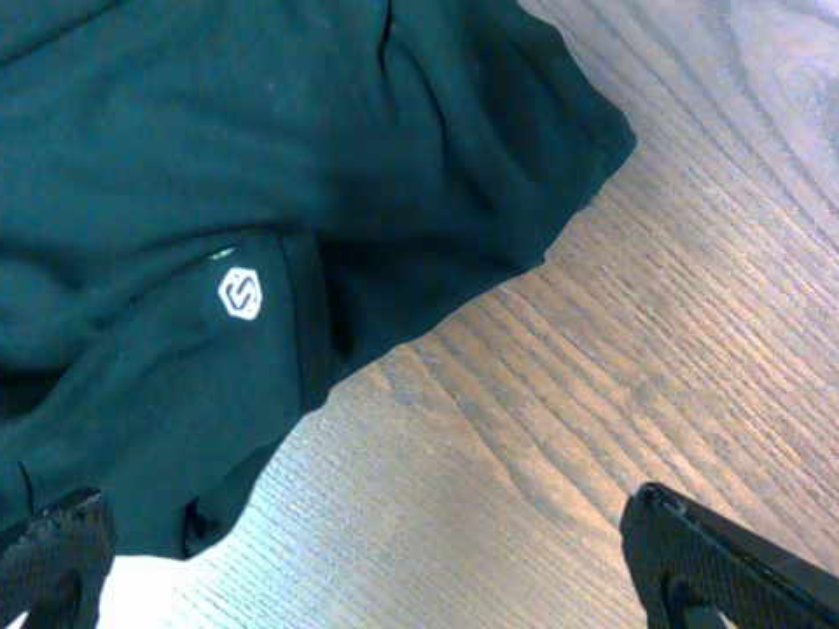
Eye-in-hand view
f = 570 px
Before approaching the dark garment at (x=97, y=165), the arm must first move 11.3 cm left and 2.5 cm up.
The left/right gap between the gripper fingers and the small white logo measures 4.8 cm left.
The distance from the camera to the dark garment is 23.2 cm.
Only counting the approach direction, the small white logo is forward of the fingertip plane by 12.1 cm.
